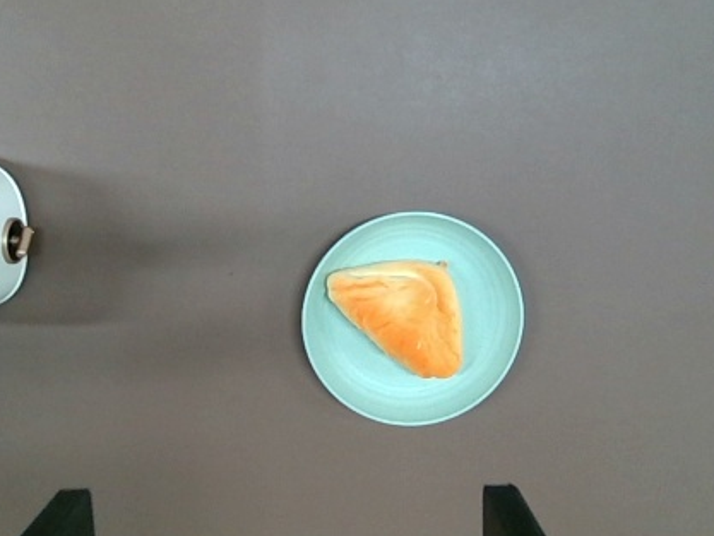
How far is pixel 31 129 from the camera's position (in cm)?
56.6

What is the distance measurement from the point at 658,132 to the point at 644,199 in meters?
0.061

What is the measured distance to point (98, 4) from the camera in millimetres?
549

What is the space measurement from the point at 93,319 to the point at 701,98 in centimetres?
58.6

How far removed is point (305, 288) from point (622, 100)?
330 millimetres

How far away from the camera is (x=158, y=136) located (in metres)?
0.573

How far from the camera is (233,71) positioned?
1.855 ft

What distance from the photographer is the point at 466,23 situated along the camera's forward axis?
1.865ft

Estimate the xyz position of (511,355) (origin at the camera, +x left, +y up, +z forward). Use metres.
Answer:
(-0.141, -0.080, 0.610)

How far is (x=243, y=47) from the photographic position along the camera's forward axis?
0.562 meters

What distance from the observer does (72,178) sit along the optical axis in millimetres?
576

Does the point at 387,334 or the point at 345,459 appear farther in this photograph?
the point at 345,459

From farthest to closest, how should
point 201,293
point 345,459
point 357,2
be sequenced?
point 345,459, point 201,293, point 357,2

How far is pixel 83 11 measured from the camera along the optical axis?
549mm

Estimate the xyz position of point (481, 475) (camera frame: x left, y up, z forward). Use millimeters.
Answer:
(-122, -203, 652)

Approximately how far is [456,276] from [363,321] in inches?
3.76

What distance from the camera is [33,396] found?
614 mm

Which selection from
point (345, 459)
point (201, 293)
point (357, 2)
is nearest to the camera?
point (357, 2)

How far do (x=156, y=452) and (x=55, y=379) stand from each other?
0.387ft

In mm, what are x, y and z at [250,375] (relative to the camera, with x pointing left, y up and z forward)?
(100, -101, 620)

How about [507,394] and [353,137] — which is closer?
[353,137]

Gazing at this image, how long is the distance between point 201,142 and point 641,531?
22.61 inches

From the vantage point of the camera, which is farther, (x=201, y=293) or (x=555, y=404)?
(x=555, y=404)
